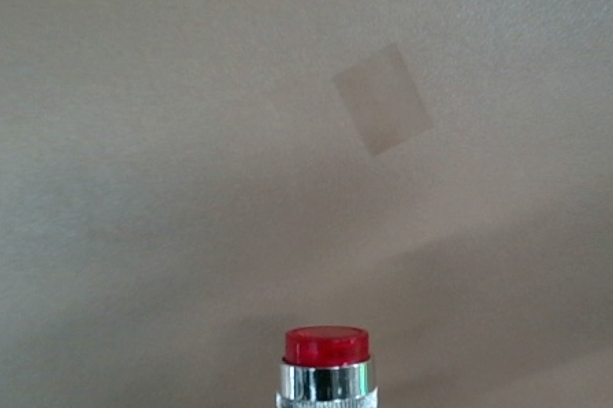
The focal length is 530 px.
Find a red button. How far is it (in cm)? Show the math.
Position in the image: (311, 345)
Endpoints: (286, 346), (369, 346)
Span in pixels = 369 - 286 = 83 px
Real span ≈ 2.3 cm
Depth = focal length * real span / span in pixels = 530 * 2.3 / 83 = 14.7 cm
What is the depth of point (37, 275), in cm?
19.7
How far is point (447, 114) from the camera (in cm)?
18.1
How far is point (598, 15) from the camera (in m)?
0.17
